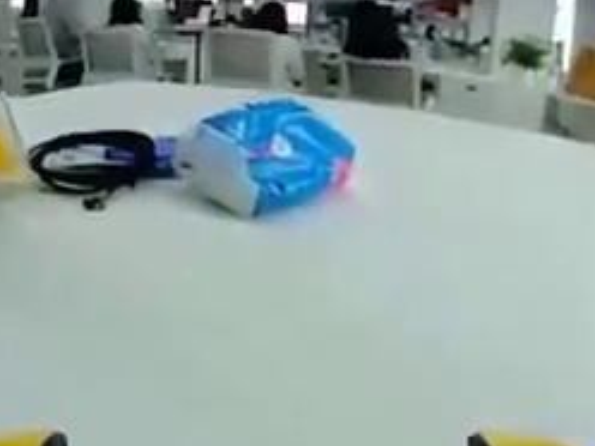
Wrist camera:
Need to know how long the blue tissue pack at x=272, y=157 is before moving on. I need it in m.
0.152 metres
